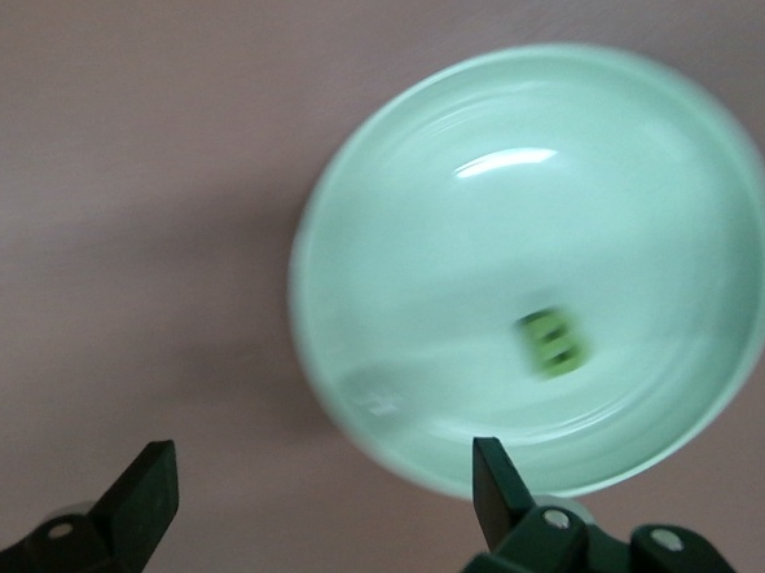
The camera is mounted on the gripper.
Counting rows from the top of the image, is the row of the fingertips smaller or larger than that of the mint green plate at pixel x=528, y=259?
larger
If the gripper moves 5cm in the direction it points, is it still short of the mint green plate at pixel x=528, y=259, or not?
yes
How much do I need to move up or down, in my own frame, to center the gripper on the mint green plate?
5.5cm up
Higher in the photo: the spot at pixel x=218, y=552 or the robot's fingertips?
the robot's fingertips
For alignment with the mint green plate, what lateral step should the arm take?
8.8cm right
